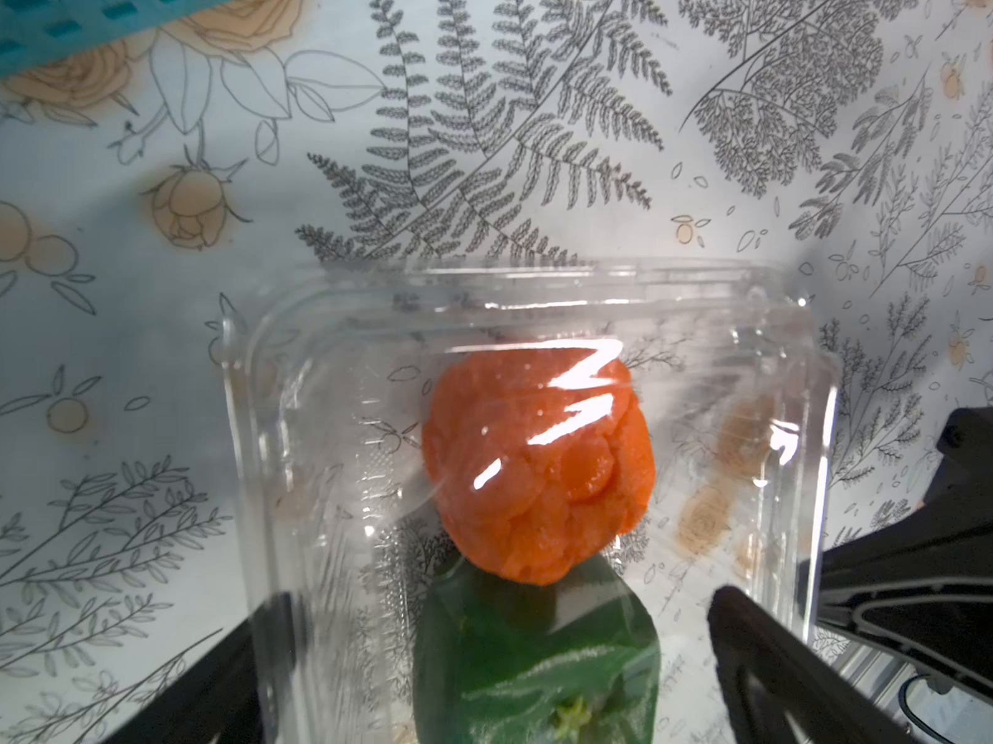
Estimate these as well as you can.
Is the container seen at x=342, y=347 within 15 cm of the gripper fingertips along a straight line?
Answer:
yes
To reach the container seen at x=342, y=347, does the green fruit seen at x=537, y=662 need to go left or right, judging by the image?
Answer:
left
The container seen at x=342, y=347 won't move. To reach it, does the green fruit seen at x=537, y=662 go up or down in the image?
Answer:
up
